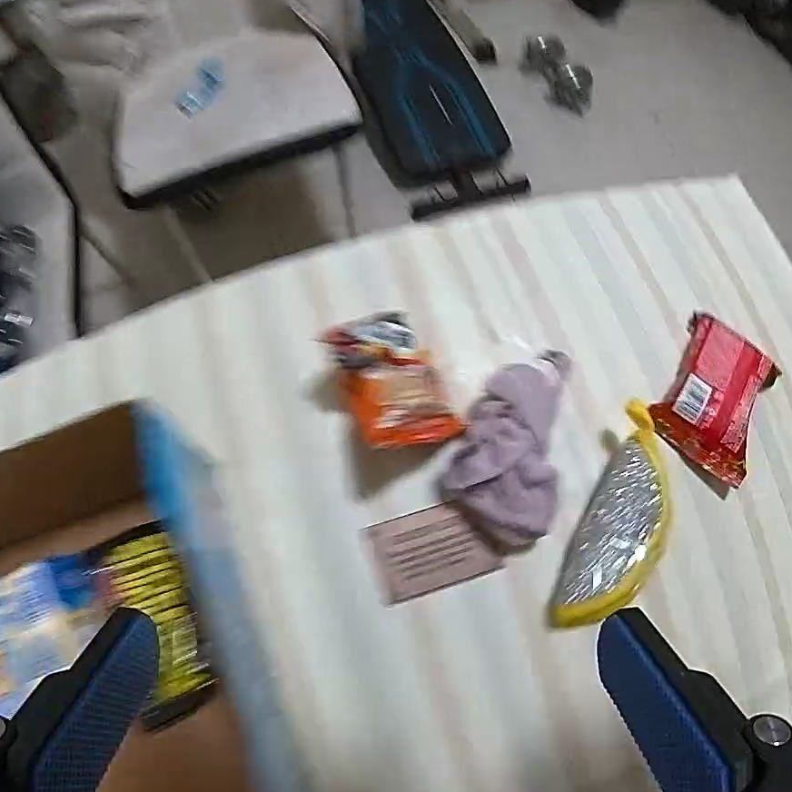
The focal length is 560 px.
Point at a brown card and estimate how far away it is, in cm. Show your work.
Position in the image: (431, 557)
Edge pixels: (421, 509), (446, 588)
Span in the image = √((446 − 421)² + (588 − 509)²) = 83 px
Physical span ≈ 5.0 cm
Distance from the camera = focal length × physical span / span in the image = 560 × 5.0 / 83 = 33.7 cm
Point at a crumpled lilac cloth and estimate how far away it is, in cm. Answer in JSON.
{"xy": [509, 452], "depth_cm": 29.8}
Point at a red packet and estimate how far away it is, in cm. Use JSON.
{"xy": [717, 398], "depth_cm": 31.4}
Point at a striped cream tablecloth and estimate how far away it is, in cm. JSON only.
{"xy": [463, 697], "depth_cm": 30.5}
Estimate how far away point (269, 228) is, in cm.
122.4
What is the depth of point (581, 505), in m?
0.332
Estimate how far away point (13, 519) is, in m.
0.294
